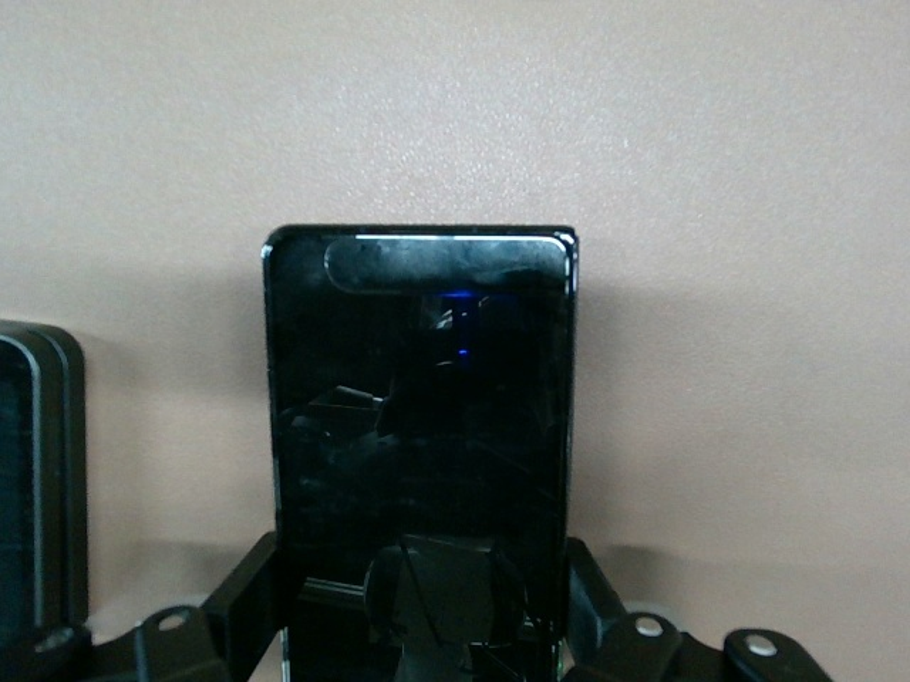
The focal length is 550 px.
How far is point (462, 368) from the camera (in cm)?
12.1
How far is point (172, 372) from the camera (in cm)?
13.7
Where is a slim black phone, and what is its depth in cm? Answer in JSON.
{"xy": [421, 341], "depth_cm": 12.0}
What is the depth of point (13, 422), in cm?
12.6
